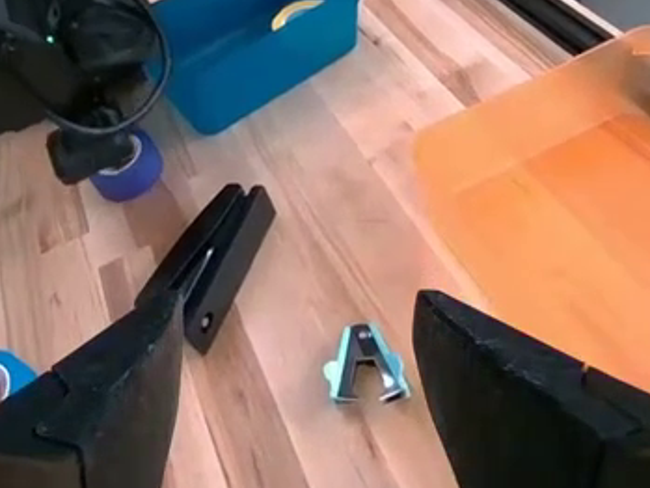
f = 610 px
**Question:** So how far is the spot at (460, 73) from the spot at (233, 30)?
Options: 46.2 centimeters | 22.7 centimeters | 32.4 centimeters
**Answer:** 22.7 centimeters

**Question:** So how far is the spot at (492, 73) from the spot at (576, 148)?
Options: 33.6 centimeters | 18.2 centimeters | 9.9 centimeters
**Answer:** 9.9 centimeters

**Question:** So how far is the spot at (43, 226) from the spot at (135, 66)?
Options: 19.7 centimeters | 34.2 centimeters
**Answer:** 19.7 centimeters

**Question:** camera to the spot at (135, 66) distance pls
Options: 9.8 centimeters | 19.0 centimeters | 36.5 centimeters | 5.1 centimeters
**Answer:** 36.5 centimeters

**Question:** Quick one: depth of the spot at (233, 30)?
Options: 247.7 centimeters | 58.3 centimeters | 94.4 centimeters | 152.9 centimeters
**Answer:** 58.3 centimeters

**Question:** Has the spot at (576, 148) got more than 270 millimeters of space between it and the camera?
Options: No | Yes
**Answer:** Yes

